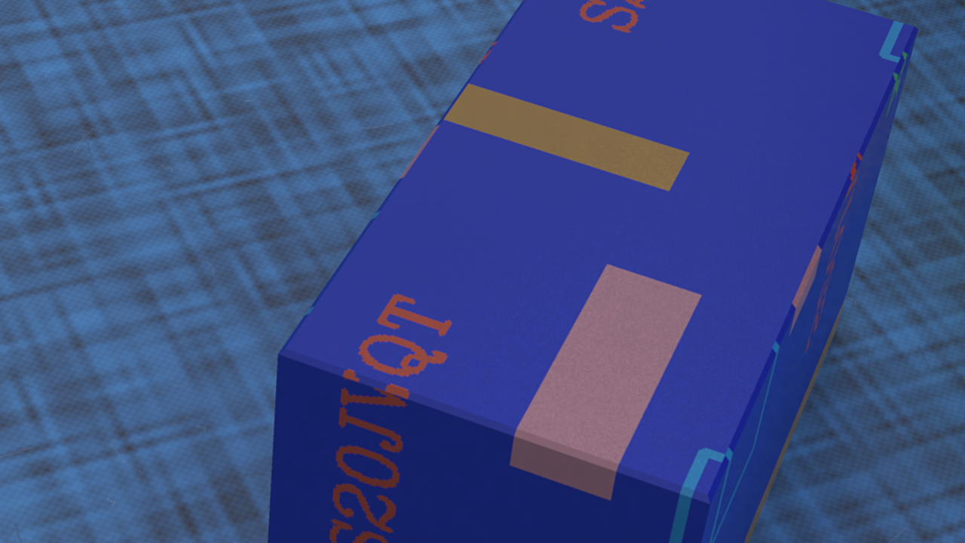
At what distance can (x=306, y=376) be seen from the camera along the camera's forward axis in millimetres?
336

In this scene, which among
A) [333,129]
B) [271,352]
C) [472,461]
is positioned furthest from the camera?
[333,129]

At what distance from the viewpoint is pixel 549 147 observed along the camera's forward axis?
0.377m

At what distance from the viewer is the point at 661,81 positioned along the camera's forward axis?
0.393m

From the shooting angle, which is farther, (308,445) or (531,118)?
(531,118)

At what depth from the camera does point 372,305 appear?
0.344 meters

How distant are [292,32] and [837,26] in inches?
6.01

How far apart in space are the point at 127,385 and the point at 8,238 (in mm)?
48

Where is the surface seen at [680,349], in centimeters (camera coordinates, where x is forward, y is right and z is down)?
(34.3, 3.0, 1.2)

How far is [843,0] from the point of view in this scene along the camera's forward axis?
1.811ft

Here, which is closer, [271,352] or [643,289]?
[643,289]

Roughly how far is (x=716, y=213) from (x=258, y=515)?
4.04 inches

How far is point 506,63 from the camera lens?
39.3cm

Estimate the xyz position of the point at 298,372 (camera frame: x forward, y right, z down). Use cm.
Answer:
(33.6, -2.7, 1.5)

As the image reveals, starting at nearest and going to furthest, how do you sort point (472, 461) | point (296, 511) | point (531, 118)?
point (472, 461) < point (296, 511) < point (531, 118)

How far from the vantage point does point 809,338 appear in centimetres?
40.0

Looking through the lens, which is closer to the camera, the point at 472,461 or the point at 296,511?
the point at 472,461

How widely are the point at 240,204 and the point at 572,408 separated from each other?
0.159 meters

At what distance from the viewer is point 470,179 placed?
368 mm

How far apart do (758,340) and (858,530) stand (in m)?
0.088

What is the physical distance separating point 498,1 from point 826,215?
0.183 meters

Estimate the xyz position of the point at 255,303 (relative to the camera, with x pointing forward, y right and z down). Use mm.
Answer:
(451, -45, 6)

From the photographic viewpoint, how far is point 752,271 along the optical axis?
35.8 cm
